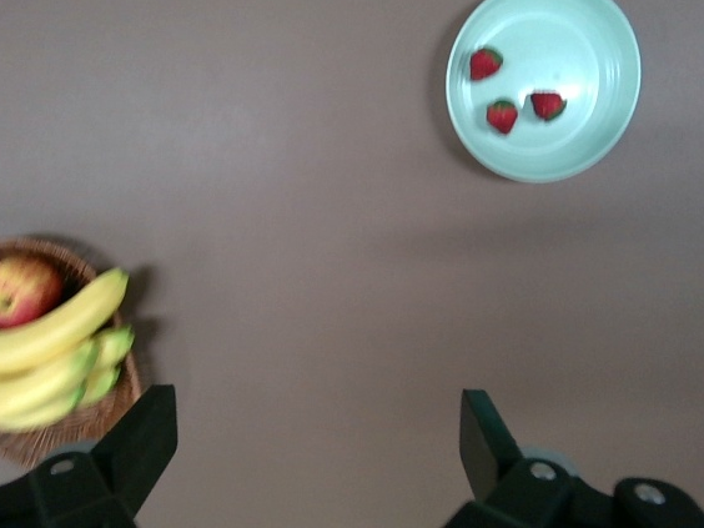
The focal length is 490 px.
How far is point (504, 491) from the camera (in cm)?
10.0
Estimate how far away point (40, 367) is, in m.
0.47
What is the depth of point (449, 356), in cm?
56.5
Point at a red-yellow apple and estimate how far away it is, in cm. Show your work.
Location: (15, 291)
Edges: (1, 260), (32, 321)
Size in pixels = sqrt((32 - 1)^2 + (321 - 260)^2) = 68 px
Actual size ≈ 6.9 cm
Depth = focal length * actual size / size in pixels = 490 * 6.9 / 68 = 49.7 cm
